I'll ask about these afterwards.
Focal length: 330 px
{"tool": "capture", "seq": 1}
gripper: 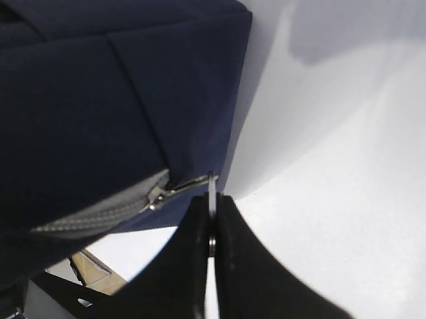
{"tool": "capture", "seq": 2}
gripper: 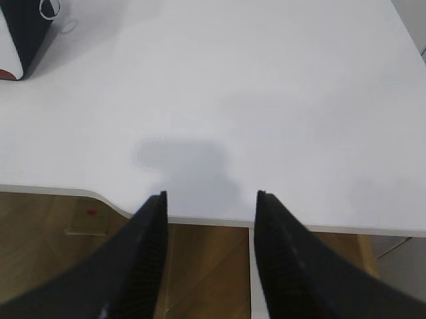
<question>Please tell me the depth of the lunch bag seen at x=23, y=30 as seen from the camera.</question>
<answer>38.3 centimetres.</answer>
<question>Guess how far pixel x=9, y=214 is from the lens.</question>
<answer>113.8 centimetres.</answer>
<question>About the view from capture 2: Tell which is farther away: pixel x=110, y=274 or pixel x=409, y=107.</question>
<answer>Pixel x=409, y=107.</answer>
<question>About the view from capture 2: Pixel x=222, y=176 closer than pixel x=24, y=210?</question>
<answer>Yes.</answer>
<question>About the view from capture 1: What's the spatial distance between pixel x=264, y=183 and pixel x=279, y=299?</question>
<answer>15.0 centimetres.</answer>
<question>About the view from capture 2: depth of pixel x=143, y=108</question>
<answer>39.8 centimetres.</answer>
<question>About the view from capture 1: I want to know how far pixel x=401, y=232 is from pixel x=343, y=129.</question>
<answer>6.0 centimetres.</answer>
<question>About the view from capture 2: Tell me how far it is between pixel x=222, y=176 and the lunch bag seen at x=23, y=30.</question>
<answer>28.8 centimetres.</answer>
